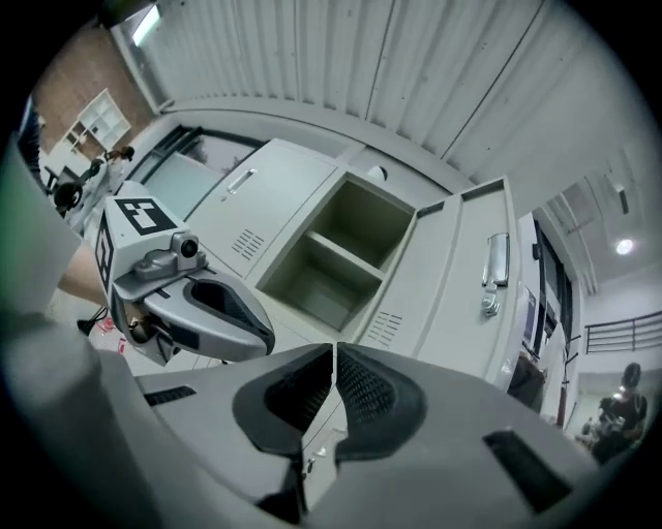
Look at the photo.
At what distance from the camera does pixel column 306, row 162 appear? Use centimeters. 43.1
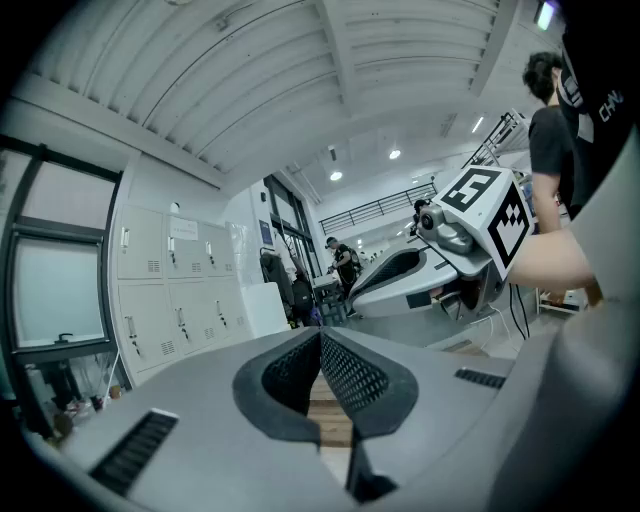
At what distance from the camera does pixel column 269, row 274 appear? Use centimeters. 200.2
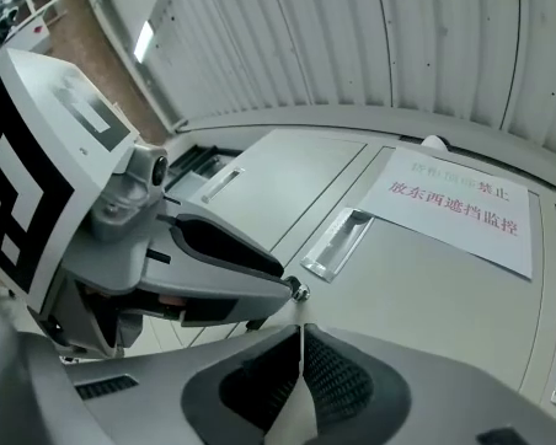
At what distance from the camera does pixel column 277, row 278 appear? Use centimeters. 12.8
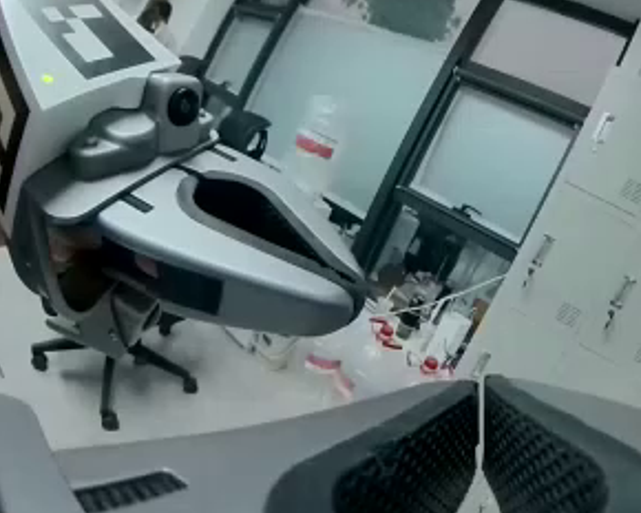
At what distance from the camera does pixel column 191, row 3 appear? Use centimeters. 345.5
